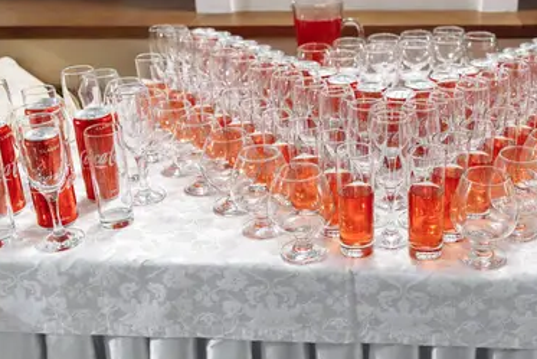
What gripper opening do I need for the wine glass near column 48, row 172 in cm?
5
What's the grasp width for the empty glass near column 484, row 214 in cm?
9
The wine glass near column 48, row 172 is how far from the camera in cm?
122
